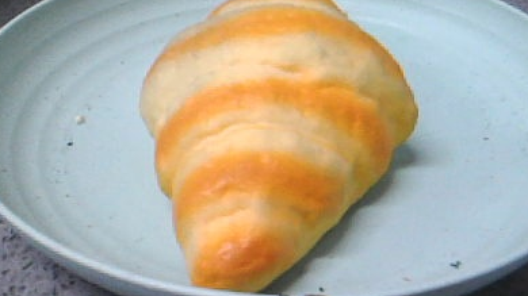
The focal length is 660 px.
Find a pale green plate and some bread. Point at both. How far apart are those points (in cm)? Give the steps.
Pale green plate: at (509, 157), depth ≈ 22.2 cm
Bread: at (266, 135), depth ≈ 17.2 cm
Gap across the image ≈ 7.9 cm
Depth gap = 22.2 - 17.2 = 5.0 cm
Distance = sqrt(gap across the image^2 + depth gap^2) = sqrt(7.9^2 + 5.0^2) = 9.3 cm
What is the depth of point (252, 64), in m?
0.183
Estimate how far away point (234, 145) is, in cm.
17.1
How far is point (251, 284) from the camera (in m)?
0.162
